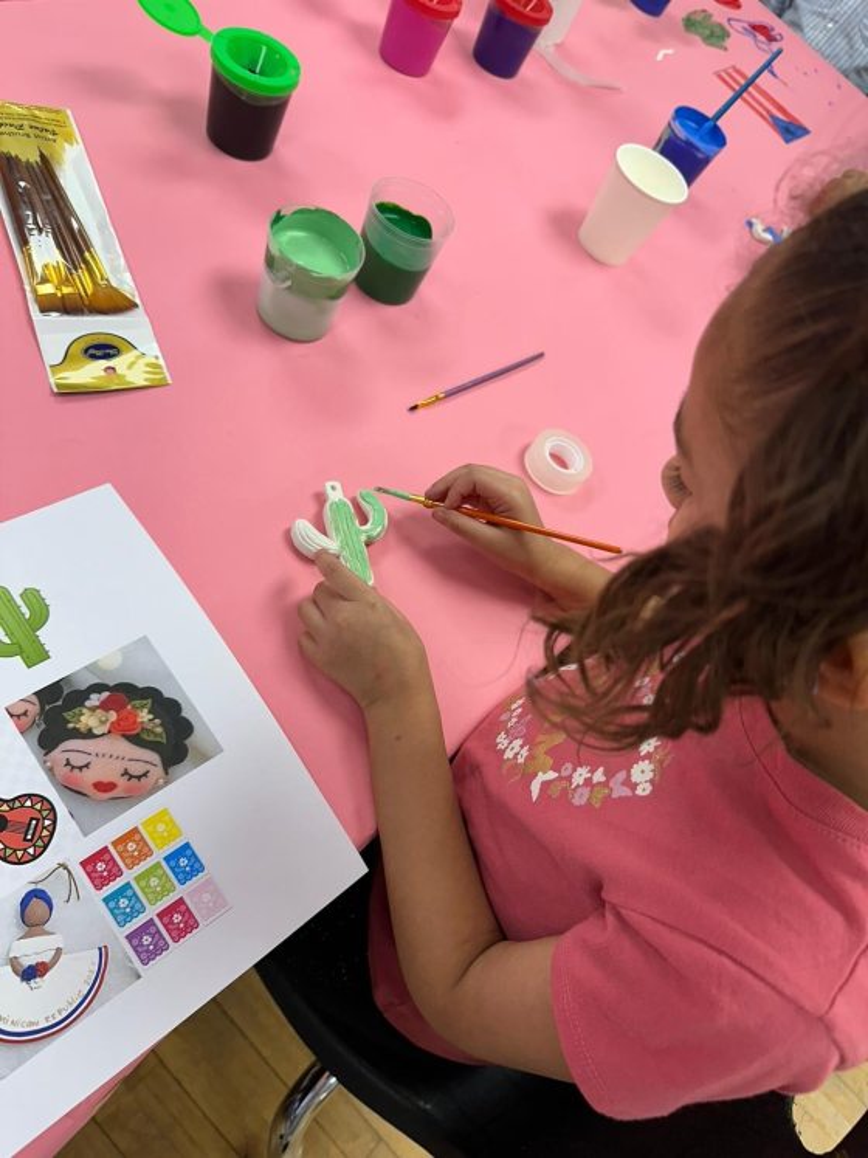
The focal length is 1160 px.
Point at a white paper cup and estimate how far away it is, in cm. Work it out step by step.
Pixel: (631, 203)
Edges: (594, 258), (662, 157)
Size in the image = √((662 - 594)² + (258 - 157)²) = 122 px
Real size ≈ 9.9 cm
Depth = focal length · real size / size in the image = 1160 · 9.9 / 122 = 94.1 cm
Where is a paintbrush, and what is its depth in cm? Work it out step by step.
Pixel: (501, 521)
Edges: (374, 487), (622, 552)
Size in the image = √((622 - 374)² + (552 - 487)²) = 256 px
Real size ≈ 16.5 cm
Depth = focal length · real size / size in the image = 1160 · 16.5 / 256 = 74.8 cm
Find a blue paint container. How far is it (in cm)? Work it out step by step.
Pixel: (690, 141)
Edges: (688, 106), (692, 183)
Size in the image = √((692 - 688)² + (183 - 106)²) = 77 px
Real size ≈ 7.0 cm
Depth = focal length · real size / size in the image = 1160 · 7.0 / 77 = 105.5 cm
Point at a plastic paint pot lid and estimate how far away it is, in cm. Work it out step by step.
Pixel: (254, 62)
Edges: (211, 41), (298, 82)
Size in the image = √((298 - 211)² + (82 - 41)²) = 96 px
Real size ≈ 6.9 cm
Depth = focal length · real size / size in the image = 1160 · 6.9 / 96 = 83.4 cm
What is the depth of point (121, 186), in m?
0.789
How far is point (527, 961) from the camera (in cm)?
63.2
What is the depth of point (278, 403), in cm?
75.4
